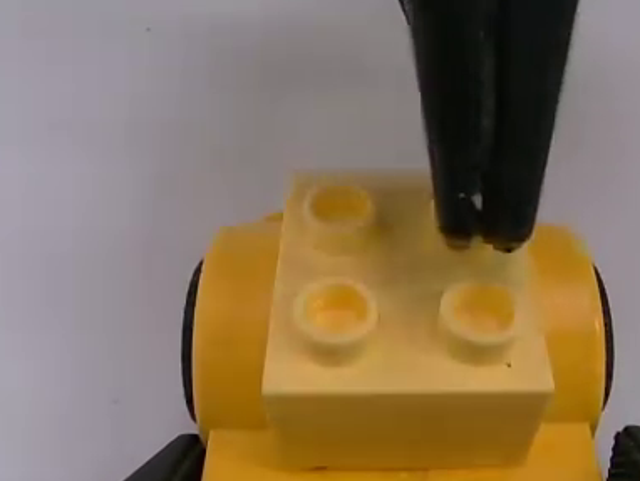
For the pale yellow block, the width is 3.0 cm.
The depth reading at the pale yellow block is 6.9 cm.
